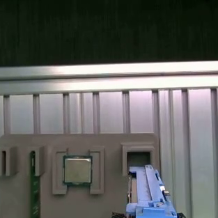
i need the depth for the spot at pixel (214,139)
Roughly is fine.
The camera is 36 cm from the spot at pixel (214,139).
What's the distance from my viewpoint to the chip at (76,170)? Roughly is fine.
Looks like 35 cm.
For this image, is the holder block at (21,217) less than 20 cm away from the camera? (yes/no)
no
The spot at pixel (88,61) vs the spot at pixel (12,197), which is nearer the lens?
Closer: the spot at pixel (12,197)
